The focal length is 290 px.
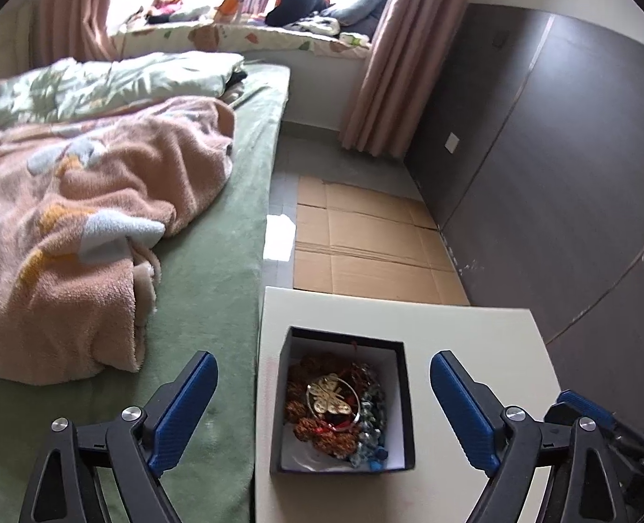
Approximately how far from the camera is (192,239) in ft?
1.114

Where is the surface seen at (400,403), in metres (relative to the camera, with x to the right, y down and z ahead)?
(0.066, 0.118, 0.215)

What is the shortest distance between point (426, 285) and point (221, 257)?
34.51 inches

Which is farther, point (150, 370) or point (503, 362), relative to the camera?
point (503, 362)

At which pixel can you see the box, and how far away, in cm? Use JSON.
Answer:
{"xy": [407, 397], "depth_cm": 21.0}

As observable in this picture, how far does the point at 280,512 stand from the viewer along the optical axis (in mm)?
165

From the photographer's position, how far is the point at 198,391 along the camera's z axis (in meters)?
0.089

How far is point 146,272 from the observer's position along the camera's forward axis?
9.20 inches

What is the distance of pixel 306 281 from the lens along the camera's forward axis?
0.922 metres

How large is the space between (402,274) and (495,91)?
0.903 meters

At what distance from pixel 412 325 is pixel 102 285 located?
331mm

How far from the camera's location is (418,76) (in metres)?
1.267

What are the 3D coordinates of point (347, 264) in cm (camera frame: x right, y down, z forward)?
(8.8, 0.9, 101.8)

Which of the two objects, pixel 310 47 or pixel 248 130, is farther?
pixel 310 47

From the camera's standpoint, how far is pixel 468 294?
1042mm

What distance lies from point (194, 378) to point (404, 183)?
164.7 centimetres

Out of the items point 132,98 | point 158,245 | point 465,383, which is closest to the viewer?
point 465,383

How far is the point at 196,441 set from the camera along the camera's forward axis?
19.1 centimetres
